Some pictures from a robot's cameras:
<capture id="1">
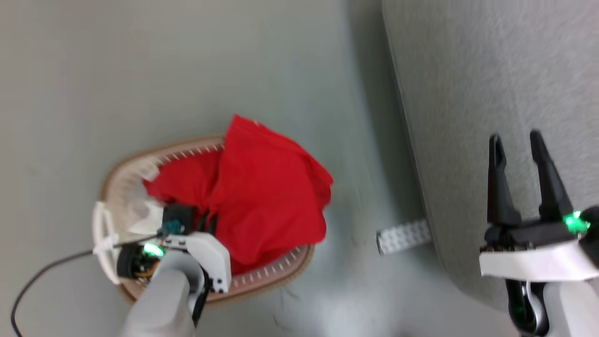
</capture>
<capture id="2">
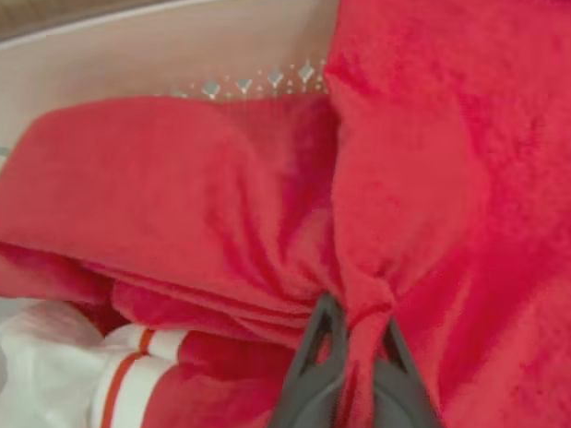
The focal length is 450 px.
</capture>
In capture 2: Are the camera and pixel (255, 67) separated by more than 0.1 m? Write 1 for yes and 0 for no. 1
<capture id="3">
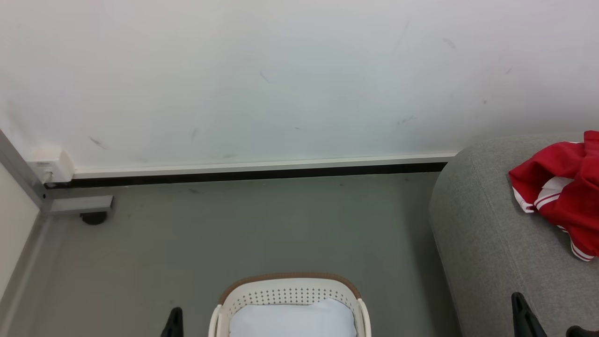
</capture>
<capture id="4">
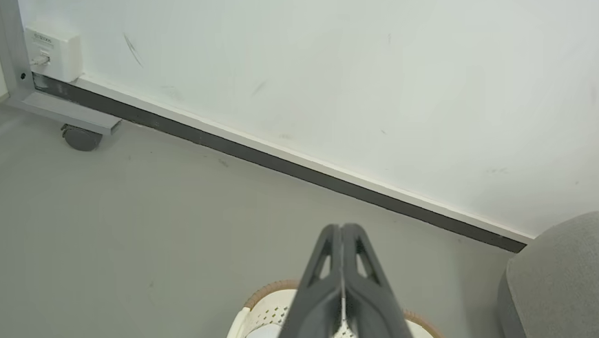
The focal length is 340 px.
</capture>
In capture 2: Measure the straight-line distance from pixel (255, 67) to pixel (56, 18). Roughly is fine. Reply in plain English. It comes to 0.07 m.
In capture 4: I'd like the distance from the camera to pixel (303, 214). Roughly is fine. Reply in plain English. Somewhere near 0.75 m.
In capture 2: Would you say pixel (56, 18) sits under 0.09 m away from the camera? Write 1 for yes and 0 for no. 0
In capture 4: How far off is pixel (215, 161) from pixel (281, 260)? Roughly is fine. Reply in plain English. Just about 0.29 m.
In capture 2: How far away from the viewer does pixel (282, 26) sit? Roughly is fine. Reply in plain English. Pixel (282, 26) sits about 0.18 m away.
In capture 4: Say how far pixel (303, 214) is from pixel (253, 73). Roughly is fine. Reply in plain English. Approximately 0.31 m.
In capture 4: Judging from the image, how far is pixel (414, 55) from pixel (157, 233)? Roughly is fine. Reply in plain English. Around 0.57 m, point to point.
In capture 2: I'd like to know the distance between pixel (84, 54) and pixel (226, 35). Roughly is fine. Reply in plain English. Roughly 0.05 m.
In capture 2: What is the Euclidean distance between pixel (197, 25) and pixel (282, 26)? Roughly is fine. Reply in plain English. Looks like 0.03 m.
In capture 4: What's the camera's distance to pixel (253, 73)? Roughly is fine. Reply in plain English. It's 0.71 m away.
